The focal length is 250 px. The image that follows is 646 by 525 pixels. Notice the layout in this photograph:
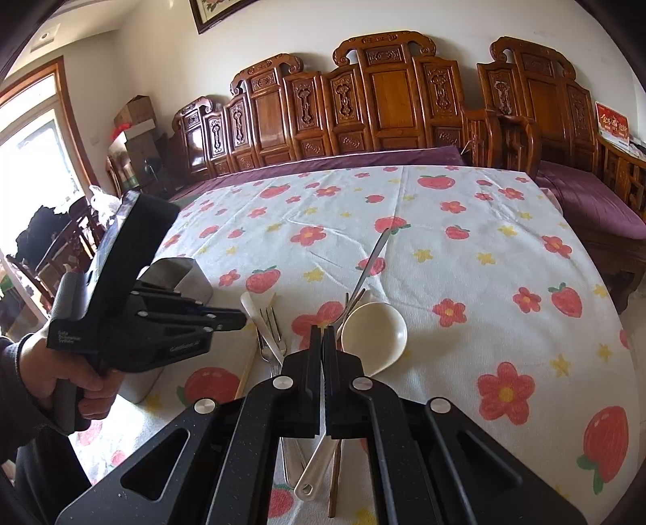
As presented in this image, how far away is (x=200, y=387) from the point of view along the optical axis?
21.2cm

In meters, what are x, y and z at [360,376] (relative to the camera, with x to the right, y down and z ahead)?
(0.014, 0.039, 0.087)

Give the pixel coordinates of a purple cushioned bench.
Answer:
(585, 198)

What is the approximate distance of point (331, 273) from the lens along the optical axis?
302 mm

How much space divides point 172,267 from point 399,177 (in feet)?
1.543

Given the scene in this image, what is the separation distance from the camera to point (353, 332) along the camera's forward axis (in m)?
0.210

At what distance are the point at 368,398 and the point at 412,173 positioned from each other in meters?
0.531

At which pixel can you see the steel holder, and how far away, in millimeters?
(189,274), 284 millimeters

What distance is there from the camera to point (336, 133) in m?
1.141

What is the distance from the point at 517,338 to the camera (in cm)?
17.0

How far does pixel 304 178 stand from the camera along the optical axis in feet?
2.030

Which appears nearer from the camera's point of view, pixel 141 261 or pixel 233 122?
pixel 141 261

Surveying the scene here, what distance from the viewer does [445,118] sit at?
0.883 meters

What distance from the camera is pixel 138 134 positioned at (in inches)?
54.06

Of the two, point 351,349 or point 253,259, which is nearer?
point 351,349

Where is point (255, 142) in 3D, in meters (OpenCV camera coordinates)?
(-0.406, -0.797, 1.338)

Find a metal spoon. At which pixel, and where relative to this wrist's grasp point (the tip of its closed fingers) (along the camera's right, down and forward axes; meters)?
[369,262], offset (0.057, -0.049, 0.171)

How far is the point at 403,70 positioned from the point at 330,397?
51.84 inches

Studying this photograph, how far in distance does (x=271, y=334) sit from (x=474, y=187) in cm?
44.5

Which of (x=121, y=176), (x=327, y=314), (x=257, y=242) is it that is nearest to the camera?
(x=327, y=314)
